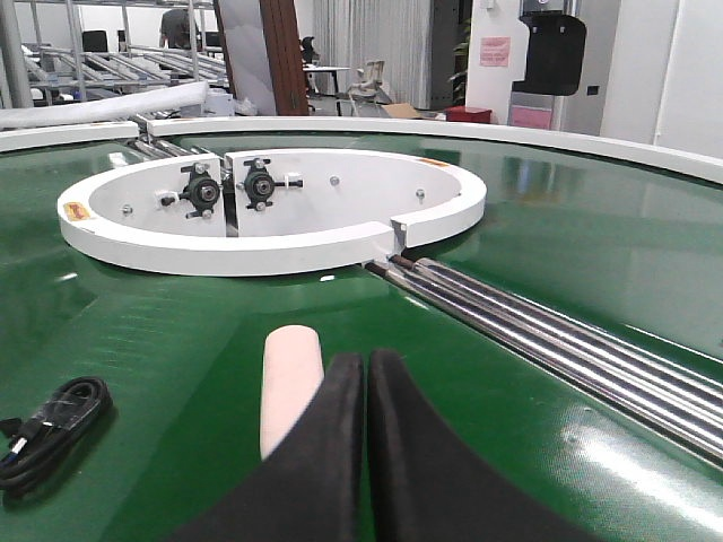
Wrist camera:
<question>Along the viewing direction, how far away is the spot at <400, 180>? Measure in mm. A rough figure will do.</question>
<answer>approx. 1099 mm</answer>
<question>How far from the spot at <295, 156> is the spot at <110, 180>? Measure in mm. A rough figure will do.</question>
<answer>approx. 381 mm</answer>
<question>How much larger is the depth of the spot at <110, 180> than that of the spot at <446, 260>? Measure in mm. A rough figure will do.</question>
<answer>approx. 189 mm</answer>
